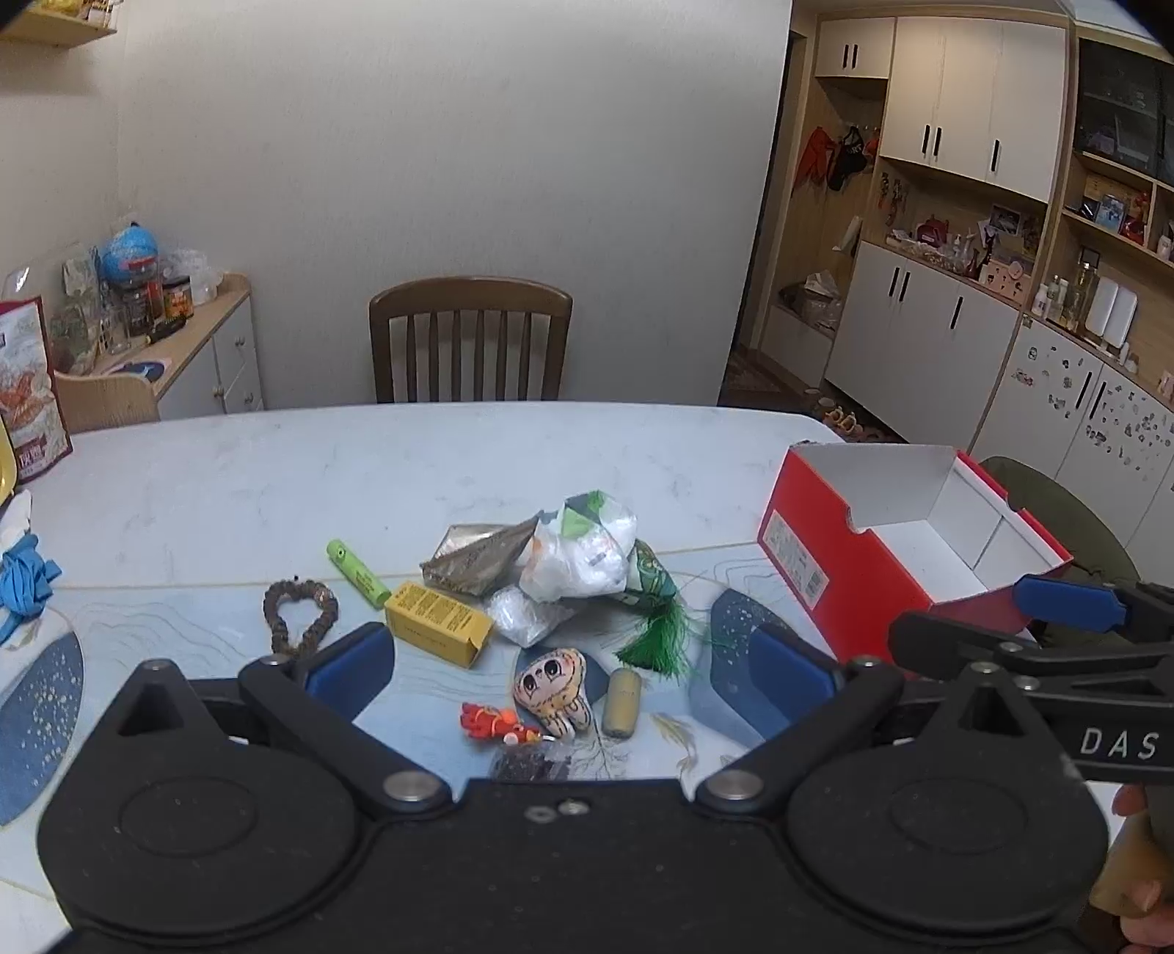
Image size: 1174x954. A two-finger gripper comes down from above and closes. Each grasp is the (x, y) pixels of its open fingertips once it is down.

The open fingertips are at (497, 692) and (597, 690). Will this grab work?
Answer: Yes

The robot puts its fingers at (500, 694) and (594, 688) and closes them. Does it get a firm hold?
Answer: Yes

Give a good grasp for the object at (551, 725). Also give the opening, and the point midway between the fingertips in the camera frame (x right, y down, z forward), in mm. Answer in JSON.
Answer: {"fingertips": [[502, 702], [595, 695]], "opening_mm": 63, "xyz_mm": [-18, 132, 347]}

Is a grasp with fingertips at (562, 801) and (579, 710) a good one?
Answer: No

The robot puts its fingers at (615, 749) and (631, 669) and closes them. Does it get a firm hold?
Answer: Yes

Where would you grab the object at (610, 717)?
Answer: [[594, 691], [648, 689]]

